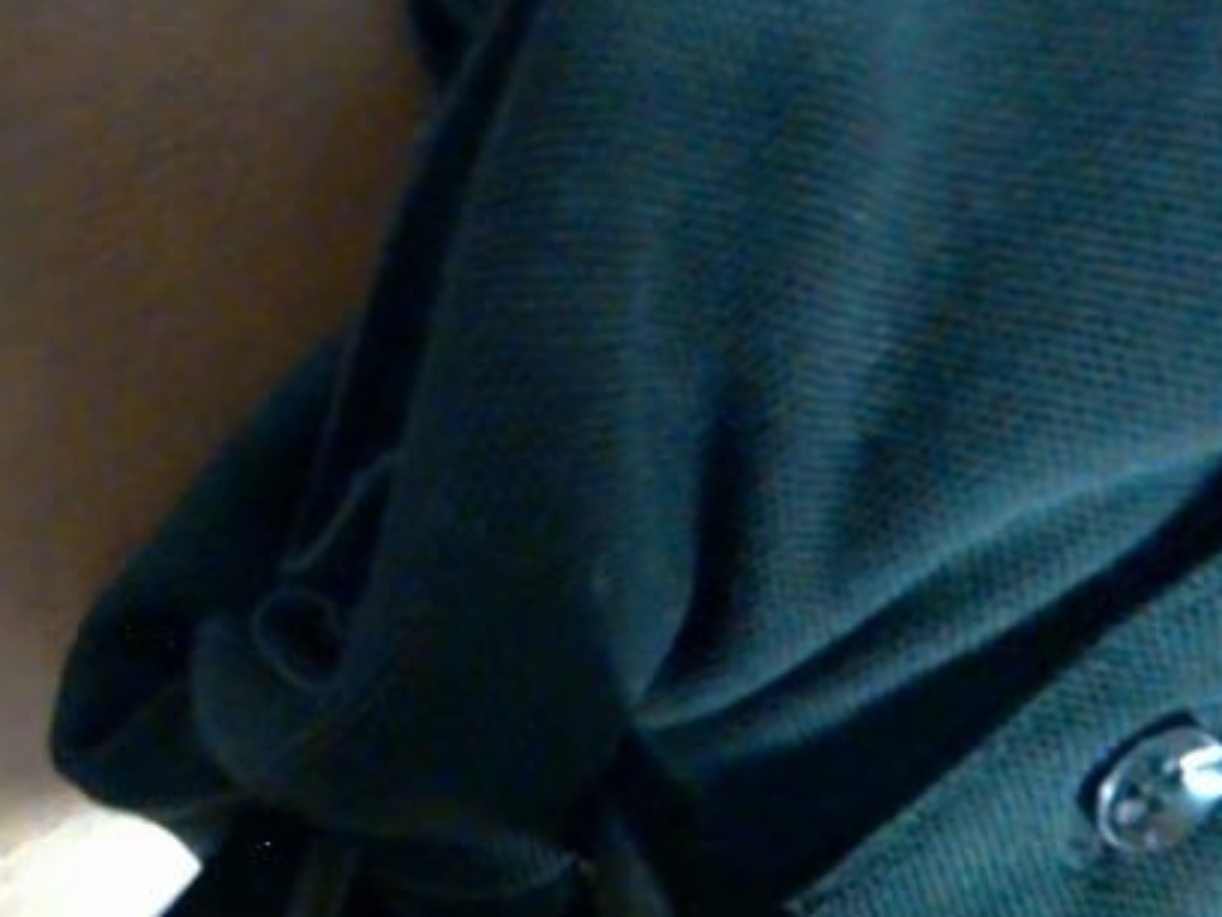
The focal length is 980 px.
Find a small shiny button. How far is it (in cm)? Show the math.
Position in the image: (1160, 780)
Endpoints: (1105, 840), (1213, 732)
Span in the image = √((1213 − 1105)² + (840 − 732)²) = 153 px
True span ≈ 1.9 cm
Distance = focal length × true span ÷ span in the image = 980 × 1.9 ÷ 153 = 12.2 cm
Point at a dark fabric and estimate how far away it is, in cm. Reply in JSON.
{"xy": [792, 334], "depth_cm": 9.0}
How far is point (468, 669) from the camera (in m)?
0.08
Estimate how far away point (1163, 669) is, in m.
0.11
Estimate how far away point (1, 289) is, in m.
0.08
